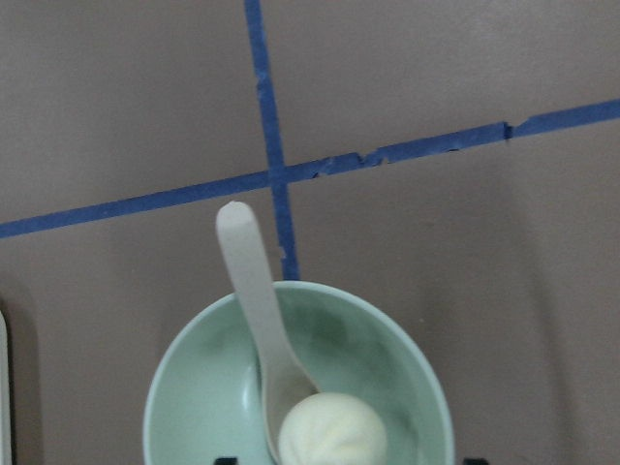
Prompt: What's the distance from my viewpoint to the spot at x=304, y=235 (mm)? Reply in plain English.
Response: Close to 253 mm.

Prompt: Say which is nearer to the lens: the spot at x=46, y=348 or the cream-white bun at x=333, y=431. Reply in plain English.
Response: The cream-white bun at x=333, y=431.

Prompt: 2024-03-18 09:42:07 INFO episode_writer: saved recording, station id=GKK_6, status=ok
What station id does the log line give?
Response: GKK_6

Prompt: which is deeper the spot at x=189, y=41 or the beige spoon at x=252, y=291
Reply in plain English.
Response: The spot at x=189, y=41 is more distant.

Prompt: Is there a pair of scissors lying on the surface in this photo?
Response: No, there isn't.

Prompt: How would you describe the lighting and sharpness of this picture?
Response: The lighting is fairly dim and the picture looks slightly soft, with the pale rounded item appearing brightest.

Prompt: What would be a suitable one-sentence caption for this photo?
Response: A pale green bowl holding a spoon and a rounded cream-coloured item sits on a grey surface marked with blue lines.

